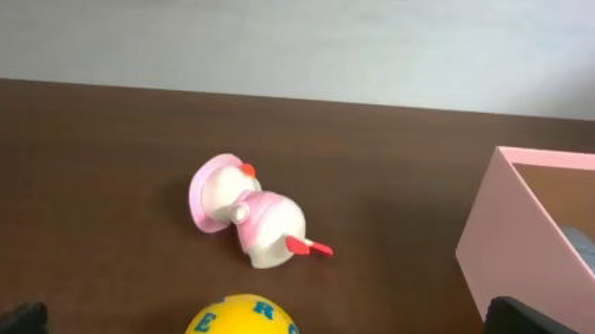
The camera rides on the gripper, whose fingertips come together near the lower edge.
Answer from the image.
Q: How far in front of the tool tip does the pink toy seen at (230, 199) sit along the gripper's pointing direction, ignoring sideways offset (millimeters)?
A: Ignoring sideways offset, the pink toy seen at (230, 199) is ahead of the fingertips along the gripper's pointing direction by 231 mm.
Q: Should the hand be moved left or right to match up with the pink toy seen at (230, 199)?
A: The side of the gripper that the pink toy seen at (230, 199) is on is the left.
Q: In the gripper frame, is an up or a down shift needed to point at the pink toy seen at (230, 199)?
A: In gripper coordinates, pointing straight at the pink toy seen at (230, 199) requires the gripper to move down.
